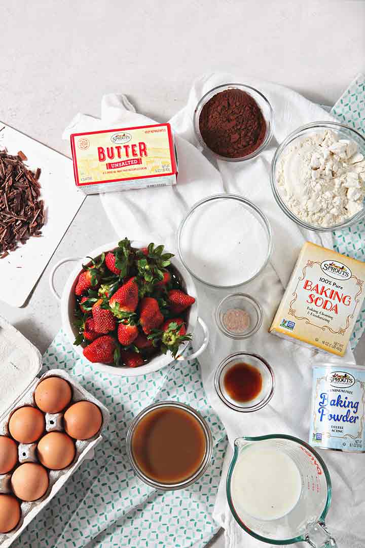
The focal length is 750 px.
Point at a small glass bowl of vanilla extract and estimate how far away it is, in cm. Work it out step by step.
Position in the image: (245, 382)
Endpoints: (220, 363), (269, 401)
Apparent size = √((269 − 220)² + (401 − 363)²) = 62 px
True size ≈ 7.5 cm
Depth = focal length × true size / apparent size = 750 × 7.5 / 62 = 90.7 cm
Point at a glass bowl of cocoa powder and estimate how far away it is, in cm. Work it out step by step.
Position in the image: (233, 122)
Endpoints: (194, 110), (272, 132)
Apparent size = √((272 − 194)² + (132 − 110)²) = 81 px
True size ≈ 10.0 cm
Depth = focal length × true size / apparent size = 750 × 10.0 / 81 = 92.6 cm
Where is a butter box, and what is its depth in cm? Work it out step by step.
Position in the image: (124, 159)
Endpoints: (74, 163), (176, 153)
Apparent size = √((176 − 74)² + (163 − 153)²) = 102 px
True size ≈ 12.3 cm
Depth = focal length × true size / apparent size = 750 × 12.3 / 102 = 90.4 cm
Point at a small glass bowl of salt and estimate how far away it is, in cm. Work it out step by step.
Position in the image: (239, 315)
Endpoints: (215, 315), (262, 315)
Apparent size = 262 − 215 = 47 px
True size ≈ 5.8 cm
Depth = focal length × true size / apparent size = 750 × 5.8 / 47 = 92.6 cm
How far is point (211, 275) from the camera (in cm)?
92.8
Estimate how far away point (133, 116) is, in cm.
94.6
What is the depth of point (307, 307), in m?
0.891
